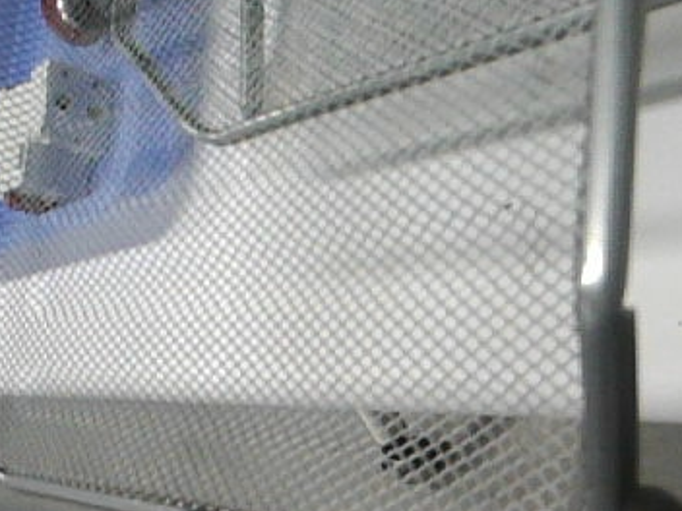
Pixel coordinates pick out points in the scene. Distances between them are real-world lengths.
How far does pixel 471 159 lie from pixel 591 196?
0.202 m

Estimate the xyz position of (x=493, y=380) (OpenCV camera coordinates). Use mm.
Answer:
(46, 38, 285)

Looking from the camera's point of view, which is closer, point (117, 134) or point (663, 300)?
point (663, 300)

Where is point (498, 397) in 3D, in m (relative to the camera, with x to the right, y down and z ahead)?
(0.048, 0.043, 0.284)

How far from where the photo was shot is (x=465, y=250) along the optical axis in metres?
0.305

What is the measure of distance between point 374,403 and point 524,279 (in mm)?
72

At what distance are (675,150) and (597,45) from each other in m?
0.152

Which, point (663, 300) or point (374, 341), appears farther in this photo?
point (374, 341)

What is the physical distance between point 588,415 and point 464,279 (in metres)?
0.185

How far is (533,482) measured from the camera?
0.187m

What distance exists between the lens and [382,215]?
0.339 m

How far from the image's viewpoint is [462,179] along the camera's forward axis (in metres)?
0.313

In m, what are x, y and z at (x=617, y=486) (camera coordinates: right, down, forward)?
(0.036, 0.030, 0.122)

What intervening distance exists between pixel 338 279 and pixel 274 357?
43 mm

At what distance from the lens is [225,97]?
0.370m

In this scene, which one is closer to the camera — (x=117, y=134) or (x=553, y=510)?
(x=553, y=510)

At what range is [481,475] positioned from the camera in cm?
20.3

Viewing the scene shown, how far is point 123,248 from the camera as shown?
1.473ft

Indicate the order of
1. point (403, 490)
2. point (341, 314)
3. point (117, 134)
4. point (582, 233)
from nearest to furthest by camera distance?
1. point (582, 233)
2. point (403, 490)
3. point (341, 314)
4. point (117, 134)

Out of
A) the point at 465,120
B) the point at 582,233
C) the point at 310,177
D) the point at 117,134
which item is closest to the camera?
the point at 582,233

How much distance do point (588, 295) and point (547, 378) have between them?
0.543 ft

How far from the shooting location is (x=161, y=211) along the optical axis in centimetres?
43.8

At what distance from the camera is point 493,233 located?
0.297 metres
